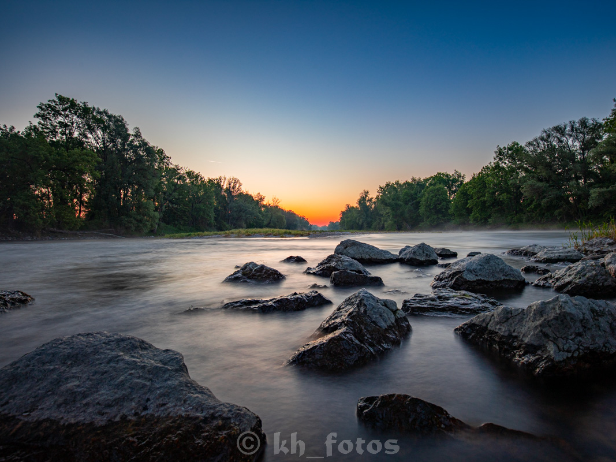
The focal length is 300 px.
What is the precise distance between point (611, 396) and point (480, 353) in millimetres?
977

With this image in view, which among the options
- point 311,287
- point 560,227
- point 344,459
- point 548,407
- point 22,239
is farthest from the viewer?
point 560,227

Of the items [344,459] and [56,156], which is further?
[56,156]

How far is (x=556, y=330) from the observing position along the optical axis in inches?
106

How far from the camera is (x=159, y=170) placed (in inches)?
2139

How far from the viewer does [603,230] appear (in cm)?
1160

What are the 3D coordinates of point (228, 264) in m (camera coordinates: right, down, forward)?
(-2.91, 1.24, 11.44)

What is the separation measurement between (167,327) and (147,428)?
2791 mm

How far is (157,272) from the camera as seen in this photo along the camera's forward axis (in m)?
9.50

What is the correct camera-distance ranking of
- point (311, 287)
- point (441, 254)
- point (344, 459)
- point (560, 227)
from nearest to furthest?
point (344, 459) < point (311, 287) < point (441, 254) < point (560, 227)

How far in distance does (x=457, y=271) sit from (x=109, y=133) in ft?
179

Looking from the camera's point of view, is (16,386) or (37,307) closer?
(16,386)

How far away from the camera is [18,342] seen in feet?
12.2

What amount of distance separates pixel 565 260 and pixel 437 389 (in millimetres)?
9418

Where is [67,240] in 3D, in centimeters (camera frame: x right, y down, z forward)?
(-2564, 104, 3362)

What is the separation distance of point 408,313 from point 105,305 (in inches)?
202

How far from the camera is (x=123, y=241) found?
31.3 metres

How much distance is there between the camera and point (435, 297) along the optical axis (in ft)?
15.7

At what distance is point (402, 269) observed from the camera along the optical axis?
28.8 feet

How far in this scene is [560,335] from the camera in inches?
105

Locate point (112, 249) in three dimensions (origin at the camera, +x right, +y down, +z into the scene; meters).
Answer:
(-12.28, 1.20, 19.71)

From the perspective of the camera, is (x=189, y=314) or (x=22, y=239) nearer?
(x=189, y=314)

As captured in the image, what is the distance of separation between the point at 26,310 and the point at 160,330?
281 centimetres
